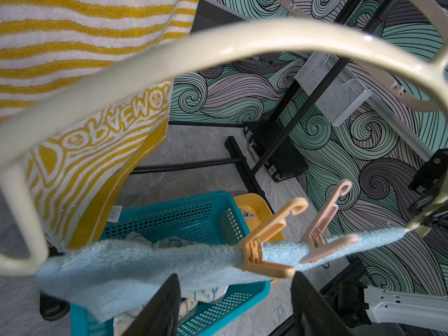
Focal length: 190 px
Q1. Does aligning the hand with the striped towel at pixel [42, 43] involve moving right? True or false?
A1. false

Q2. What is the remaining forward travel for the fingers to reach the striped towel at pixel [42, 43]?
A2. approx. 10 cm

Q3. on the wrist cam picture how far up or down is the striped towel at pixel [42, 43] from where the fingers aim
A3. up 10 cm

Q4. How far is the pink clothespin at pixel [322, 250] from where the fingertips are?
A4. approx. 9 cm

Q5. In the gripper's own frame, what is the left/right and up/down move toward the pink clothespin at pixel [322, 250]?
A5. right 7 cm; down 3 cm

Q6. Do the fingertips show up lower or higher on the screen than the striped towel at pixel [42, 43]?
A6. lower

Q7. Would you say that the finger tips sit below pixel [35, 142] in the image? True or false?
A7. true

